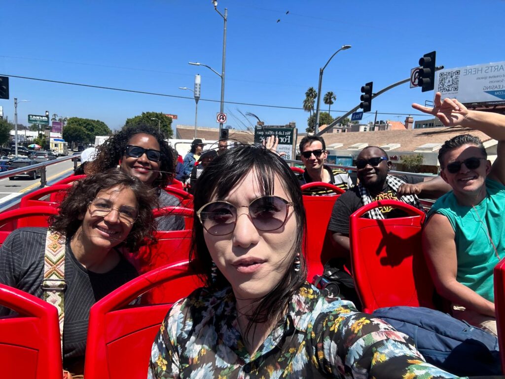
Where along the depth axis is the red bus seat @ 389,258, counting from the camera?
roughly 85 in

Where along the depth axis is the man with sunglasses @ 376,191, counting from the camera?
roughly 107 in

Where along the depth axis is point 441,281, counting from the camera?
roughly 76 in

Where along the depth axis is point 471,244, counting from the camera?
roughly 76 in

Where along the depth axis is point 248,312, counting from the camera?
roughly 50 in

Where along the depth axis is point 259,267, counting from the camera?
roughly 47 in

